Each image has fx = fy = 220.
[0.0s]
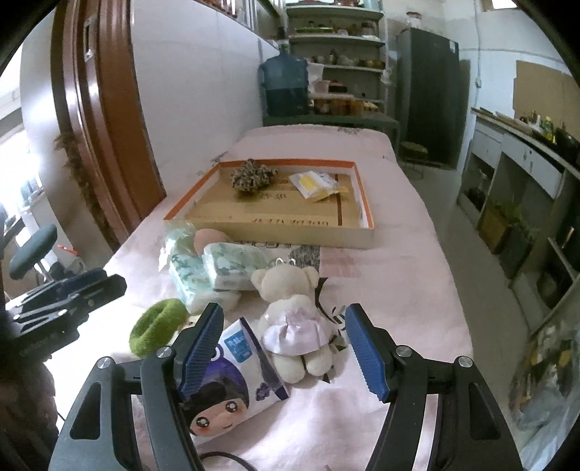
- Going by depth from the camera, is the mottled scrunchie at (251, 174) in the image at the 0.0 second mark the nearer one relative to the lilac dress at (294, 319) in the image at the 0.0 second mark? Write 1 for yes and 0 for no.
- 0
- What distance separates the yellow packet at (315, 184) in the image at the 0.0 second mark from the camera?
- Approx. 36.4 cm.
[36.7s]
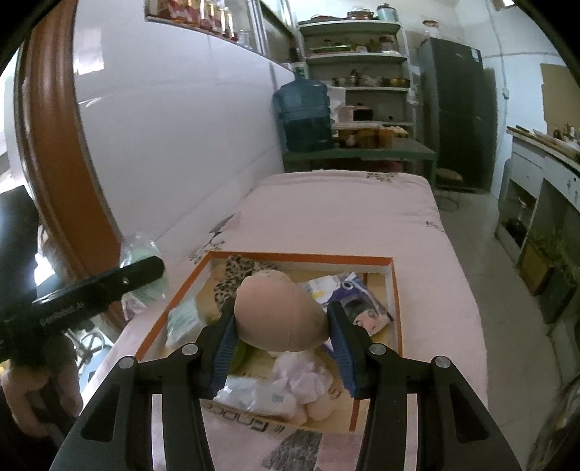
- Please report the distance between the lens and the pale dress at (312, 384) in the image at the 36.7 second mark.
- Approx. 16.9 cm.
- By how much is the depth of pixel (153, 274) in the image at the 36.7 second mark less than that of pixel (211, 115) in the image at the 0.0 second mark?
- 44.2 cm.
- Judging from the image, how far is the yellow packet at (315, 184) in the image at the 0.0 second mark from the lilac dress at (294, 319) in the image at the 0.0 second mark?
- Approx. 25.4 cm.
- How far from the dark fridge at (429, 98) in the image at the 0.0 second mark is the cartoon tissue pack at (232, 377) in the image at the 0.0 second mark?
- Approx. 247.8 cm.
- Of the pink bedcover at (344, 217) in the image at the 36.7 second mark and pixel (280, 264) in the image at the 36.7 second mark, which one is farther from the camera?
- The pink bedcover at (344, 217) in the image at the 36.7 second mark.
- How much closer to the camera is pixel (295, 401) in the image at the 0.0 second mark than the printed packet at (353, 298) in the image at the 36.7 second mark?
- 6.3 cm.
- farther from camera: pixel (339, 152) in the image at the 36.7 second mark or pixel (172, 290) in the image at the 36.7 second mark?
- Pixel (339, 152) in the image at the 36.7 second mark.
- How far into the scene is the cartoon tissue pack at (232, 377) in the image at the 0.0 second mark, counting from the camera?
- Approx. 13.2 cm.
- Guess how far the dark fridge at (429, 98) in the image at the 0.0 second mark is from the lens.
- Approx. 146.0 cm.
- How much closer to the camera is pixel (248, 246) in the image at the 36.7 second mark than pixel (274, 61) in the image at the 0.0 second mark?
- 50.3 cm.
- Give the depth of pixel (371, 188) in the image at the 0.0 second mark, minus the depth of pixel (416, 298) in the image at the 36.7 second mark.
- 14.2 cm.
